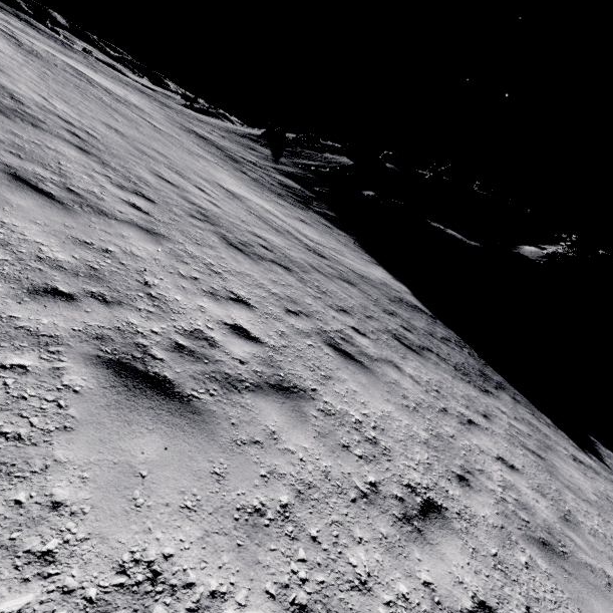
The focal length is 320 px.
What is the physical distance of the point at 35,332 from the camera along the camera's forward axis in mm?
2796

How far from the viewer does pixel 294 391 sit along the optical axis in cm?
433

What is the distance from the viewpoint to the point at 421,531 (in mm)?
3475

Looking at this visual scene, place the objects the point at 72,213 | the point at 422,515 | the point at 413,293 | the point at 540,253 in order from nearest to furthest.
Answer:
the point at 422,515 → the point at 72,213 → the point at 413,293 → the point at 540,253

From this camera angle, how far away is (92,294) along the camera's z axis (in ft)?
11.9

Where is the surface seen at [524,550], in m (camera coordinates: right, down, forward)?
(2.87, 3.21, 4.27)

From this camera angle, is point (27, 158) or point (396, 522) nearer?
point (396, 522)

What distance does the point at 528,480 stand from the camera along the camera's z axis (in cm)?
638

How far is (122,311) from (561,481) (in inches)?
382

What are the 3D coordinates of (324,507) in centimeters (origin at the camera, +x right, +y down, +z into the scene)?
(17, 186, 301)

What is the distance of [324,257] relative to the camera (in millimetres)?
14755

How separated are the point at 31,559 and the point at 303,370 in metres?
3.58

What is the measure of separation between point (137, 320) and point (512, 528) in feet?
18.8

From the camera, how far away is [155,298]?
14.1 feet

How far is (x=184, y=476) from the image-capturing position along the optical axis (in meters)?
2.49

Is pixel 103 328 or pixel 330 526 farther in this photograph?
pixel 103 328

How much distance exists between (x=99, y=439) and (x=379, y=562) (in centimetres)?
255

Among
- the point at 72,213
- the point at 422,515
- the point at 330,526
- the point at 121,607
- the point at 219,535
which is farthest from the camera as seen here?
the point at 72,213

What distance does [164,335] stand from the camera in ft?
12.3

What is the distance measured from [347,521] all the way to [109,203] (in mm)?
6554

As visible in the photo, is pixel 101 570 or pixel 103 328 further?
pixel 103 328

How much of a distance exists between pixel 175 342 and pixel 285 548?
2362 millimetres

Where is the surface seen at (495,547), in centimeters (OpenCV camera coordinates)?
(231, 295, 397)
